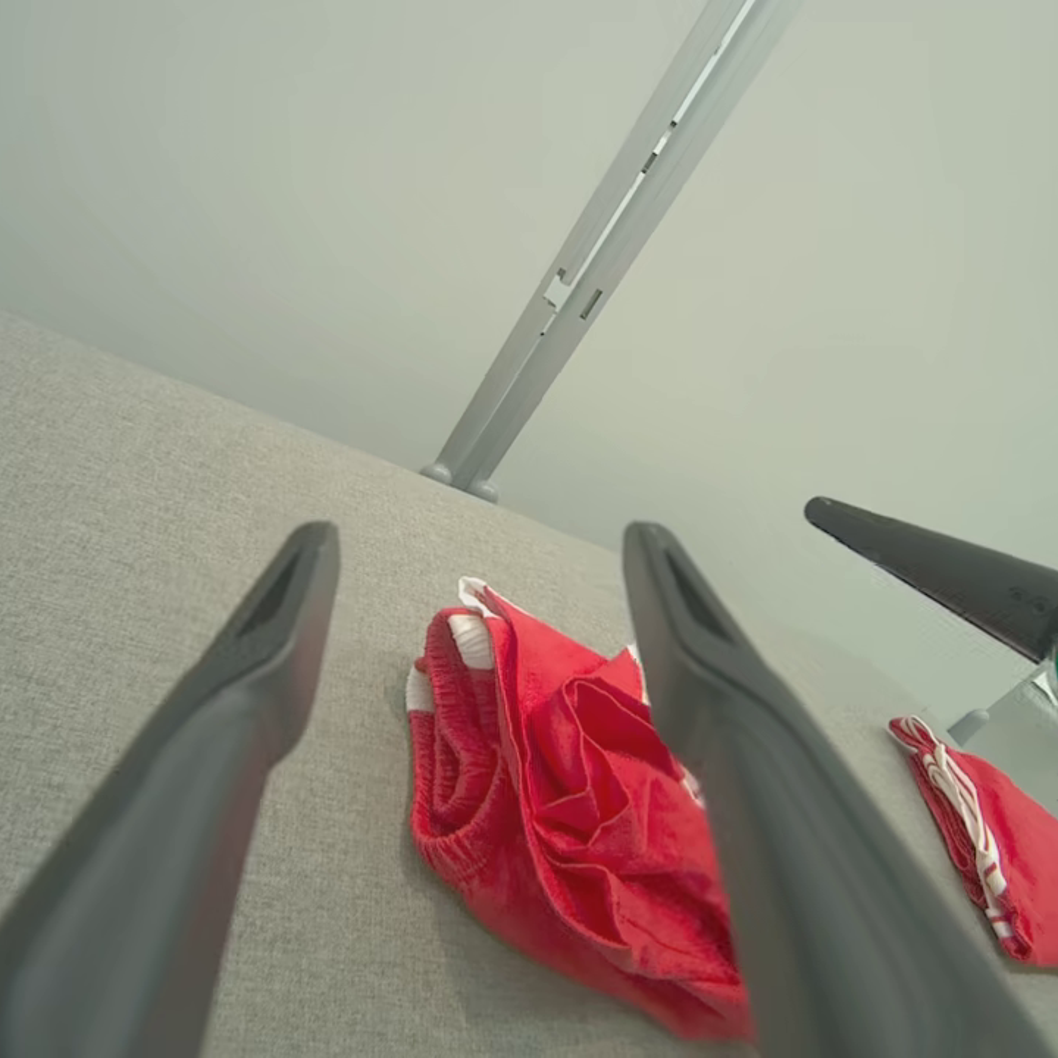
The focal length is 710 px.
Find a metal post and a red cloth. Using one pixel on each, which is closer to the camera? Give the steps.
Metal post: at (719, 71), depth: about 64.9 cm
Red cloth: at (556, 817), depth: about 23.5 cm
Compare the depths: 23.5 < 64.9
Closer to the camera: red cloth
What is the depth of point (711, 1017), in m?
0.252
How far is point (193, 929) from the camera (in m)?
0.060
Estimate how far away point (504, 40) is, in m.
0.611
